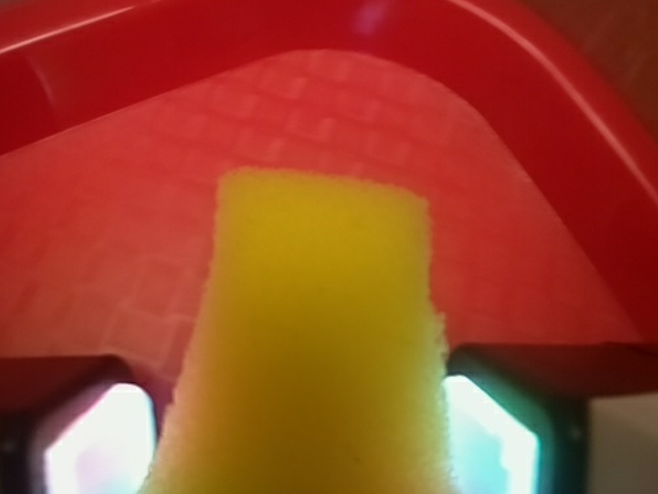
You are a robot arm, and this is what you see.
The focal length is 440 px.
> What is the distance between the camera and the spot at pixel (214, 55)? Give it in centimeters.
8.6cm
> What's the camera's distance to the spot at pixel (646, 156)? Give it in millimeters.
83mm
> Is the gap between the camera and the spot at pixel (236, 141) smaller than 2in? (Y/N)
N
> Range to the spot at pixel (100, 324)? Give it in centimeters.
6.8cm
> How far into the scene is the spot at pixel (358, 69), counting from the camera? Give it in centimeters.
9.8cm
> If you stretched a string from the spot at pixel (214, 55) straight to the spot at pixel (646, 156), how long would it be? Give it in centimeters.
8.6cm
